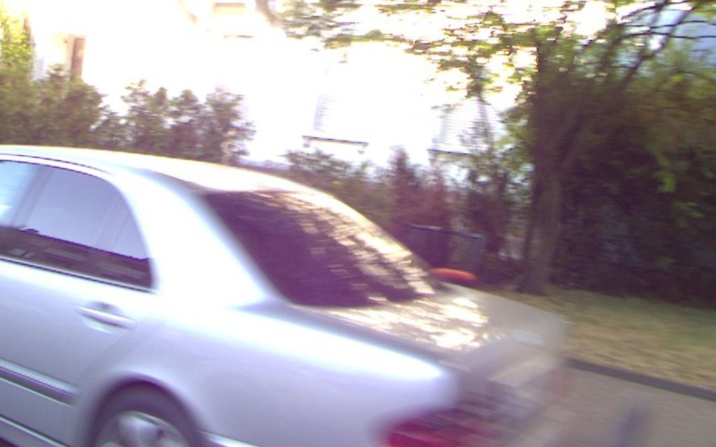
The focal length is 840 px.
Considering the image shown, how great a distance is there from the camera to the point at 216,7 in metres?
18.1

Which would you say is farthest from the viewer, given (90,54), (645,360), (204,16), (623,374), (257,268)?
(90,54)

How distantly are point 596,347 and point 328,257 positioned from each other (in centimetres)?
529

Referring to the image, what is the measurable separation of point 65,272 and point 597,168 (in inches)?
319

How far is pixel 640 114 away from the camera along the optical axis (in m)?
10.1

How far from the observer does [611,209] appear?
38.6ft

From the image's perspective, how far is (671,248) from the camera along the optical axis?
1212 cm

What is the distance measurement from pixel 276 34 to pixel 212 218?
14.6 metres

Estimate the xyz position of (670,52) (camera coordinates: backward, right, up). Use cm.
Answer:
(-1246, 435, 236)

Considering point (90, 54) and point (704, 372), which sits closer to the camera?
point (704, 372)

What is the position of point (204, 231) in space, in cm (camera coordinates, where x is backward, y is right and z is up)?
(-320, -59, -3)

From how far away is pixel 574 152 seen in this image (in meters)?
10.6

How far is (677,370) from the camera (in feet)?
25.6

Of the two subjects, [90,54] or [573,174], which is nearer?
[573,174]

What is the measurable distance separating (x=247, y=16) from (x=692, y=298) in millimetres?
10346

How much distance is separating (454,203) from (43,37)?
1347 cm

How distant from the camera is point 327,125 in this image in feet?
56.1

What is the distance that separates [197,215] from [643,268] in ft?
34.1

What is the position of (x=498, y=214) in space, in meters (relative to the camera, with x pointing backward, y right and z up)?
(-12.68, 1.99, 0.16)

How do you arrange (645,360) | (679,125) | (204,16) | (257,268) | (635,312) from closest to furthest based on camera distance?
1. (257,268)
2. (645,360)
3. (635,312)
4. (679,125)
5. (204,16)

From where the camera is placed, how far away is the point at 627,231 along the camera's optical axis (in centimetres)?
1181

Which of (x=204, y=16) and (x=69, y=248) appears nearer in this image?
(x=69, y=248)

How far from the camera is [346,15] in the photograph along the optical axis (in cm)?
973
